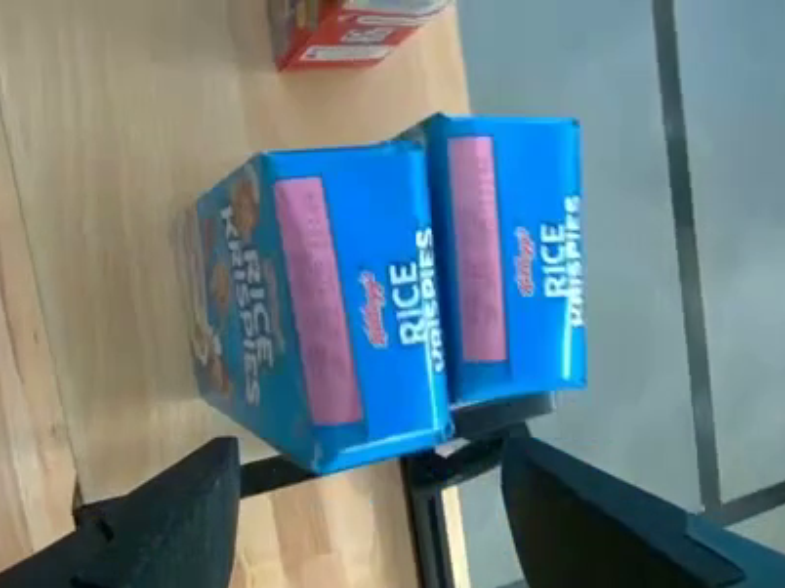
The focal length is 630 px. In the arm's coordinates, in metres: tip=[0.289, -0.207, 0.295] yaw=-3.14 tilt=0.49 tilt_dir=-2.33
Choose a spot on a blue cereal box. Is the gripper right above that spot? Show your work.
Blue cereal box: at (317, 342)
Spot straight below the gripper: (315, 435)
Offset right in the picture ≈ -0.001 m
Offset up in the picture ≈ 0.020 m
Picture right, in the arm's axes = (cos(yaw), sin(yaw)) = (cos(-3.14), sin(-3.14)) = (-1.000, -0.002)
Picture up, in the arm's axes = (-sin(yaw), cos(yaw)) = (0.002, -1.000)
Move = offset right × picture right + offset up × picture up = -0.001 × (-1.000, -0.002) + 0.020 × (0.002, -1.000) = (0.001, -0.020) m
New position = tip + move = (0.289, -0.207) + (0.001, -0.020) = (0.290, -0.227) m
Length of the move = √(0.001² + (-0.020)²) = 0.02002 m
Lined up (within 0.02 m)? 0.02002 ≥ 0.02, so no
